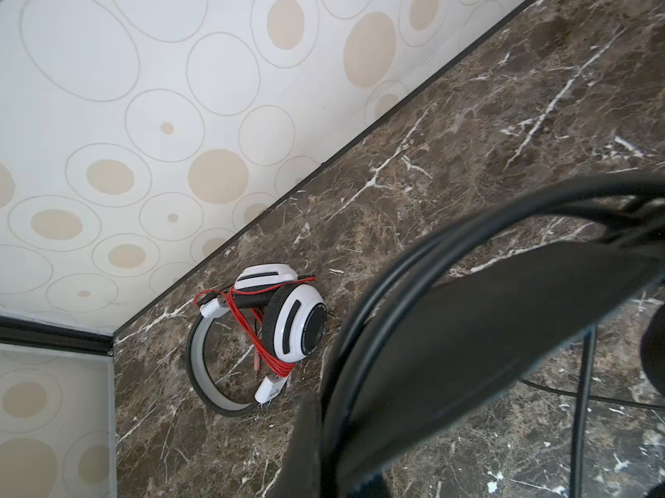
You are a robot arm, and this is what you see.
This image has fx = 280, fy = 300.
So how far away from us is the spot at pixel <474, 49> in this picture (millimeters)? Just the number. 534
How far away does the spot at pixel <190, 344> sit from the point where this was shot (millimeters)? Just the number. 427
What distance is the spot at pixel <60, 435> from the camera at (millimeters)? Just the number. 471
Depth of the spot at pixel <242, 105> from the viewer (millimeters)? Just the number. 443
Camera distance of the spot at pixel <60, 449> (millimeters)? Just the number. 461
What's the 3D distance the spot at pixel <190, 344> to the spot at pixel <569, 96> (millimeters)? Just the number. 663
